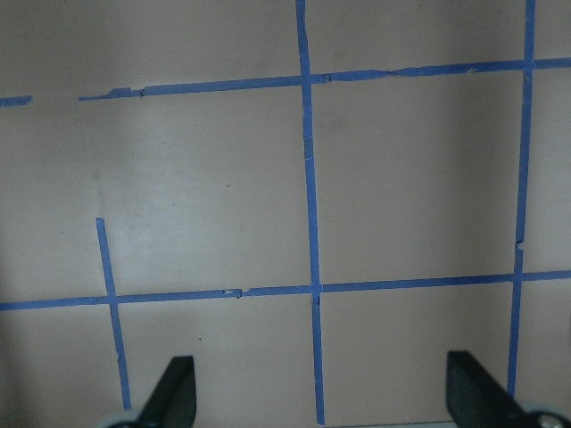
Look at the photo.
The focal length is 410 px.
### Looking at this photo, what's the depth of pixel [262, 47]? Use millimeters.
441

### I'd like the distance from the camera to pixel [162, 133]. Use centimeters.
46.1

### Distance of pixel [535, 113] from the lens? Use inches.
17.7

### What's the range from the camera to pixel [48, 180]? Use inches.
18.7

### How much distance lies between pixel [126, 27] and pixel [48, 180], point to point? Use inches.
7.6

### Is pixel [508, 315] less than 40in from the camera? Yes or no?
yes

